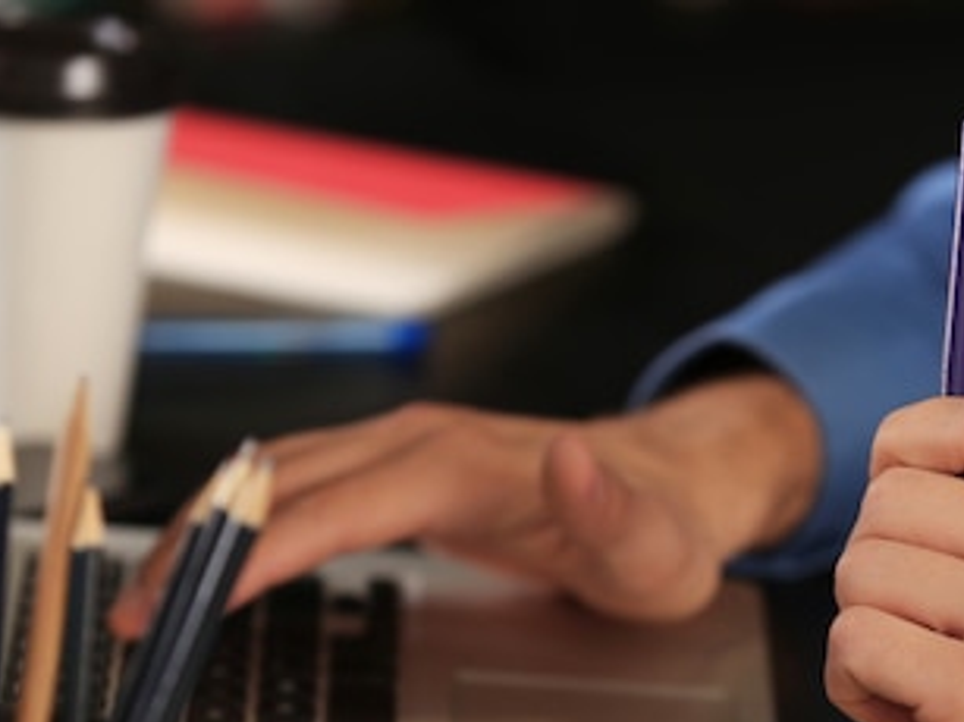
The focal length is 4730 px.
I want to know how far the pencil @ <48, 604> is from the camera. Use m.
1.098m.
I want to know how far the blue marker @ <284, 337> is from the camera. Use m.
1.799m.
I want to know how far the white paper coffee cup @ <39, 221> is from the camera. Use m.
1.599m.
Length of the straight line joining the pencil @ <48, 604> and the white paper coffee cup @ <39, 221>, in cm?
52.2cm.
